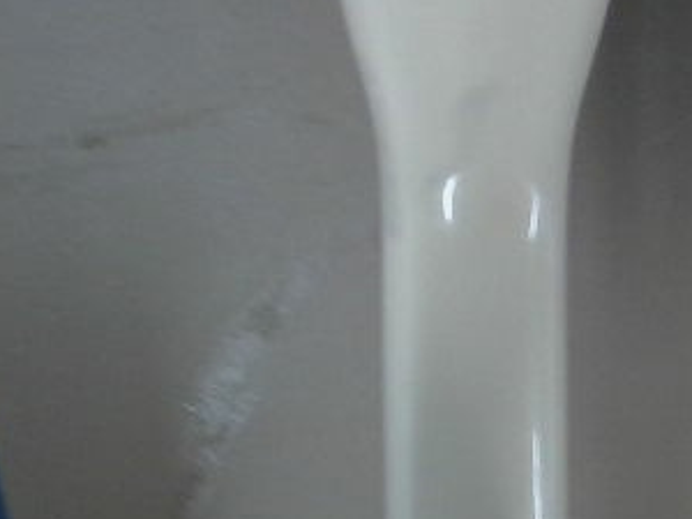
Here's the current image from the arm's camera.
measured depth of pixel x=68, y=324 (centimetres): 27
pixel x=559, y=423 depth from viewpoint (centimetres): 14
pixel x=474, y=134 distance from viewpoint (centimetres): 14
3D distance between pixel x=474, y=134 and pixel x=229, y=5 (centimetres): 12
